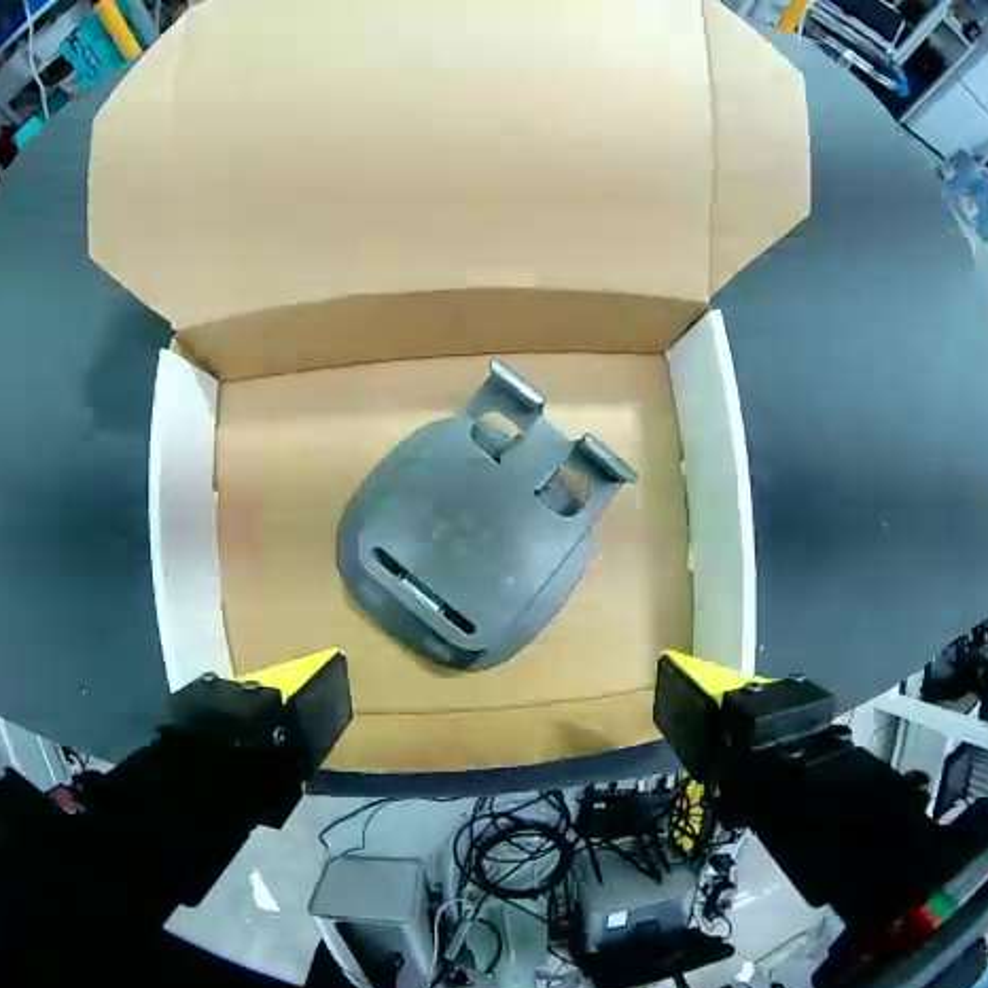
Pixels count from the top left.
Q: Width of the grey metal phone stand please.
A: 76 mm
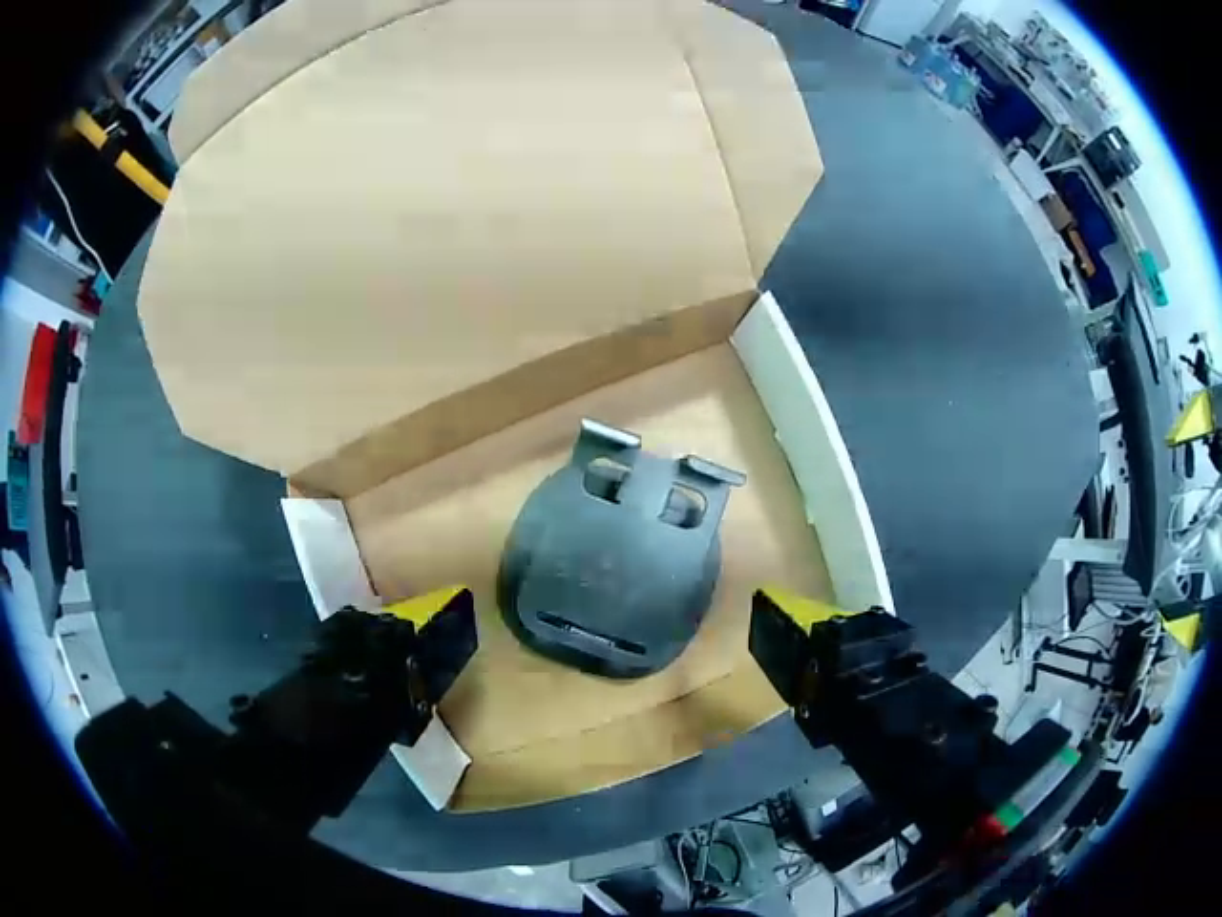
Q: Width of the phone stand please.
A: 77 mm
